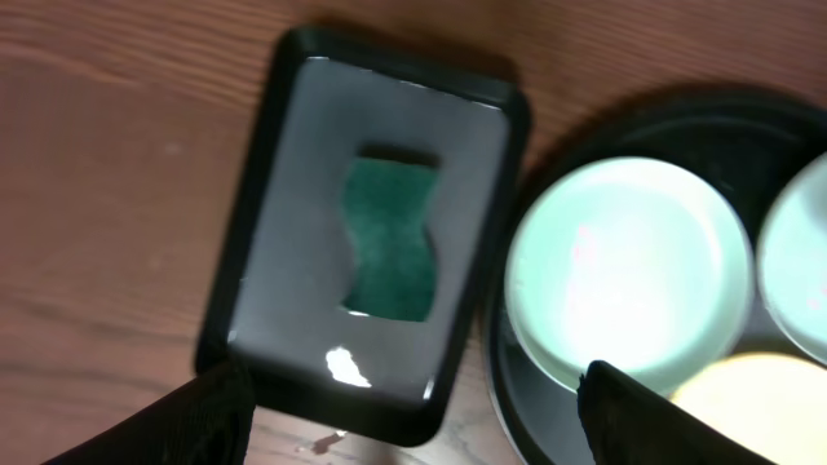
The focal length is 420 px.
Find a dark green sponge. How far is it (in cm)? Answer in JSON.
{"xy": [389, 185], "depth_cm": 30.0}
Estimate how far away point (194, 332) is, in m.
0.341
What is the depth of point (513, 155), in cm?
32.0
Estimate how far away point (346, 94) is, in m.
0.326
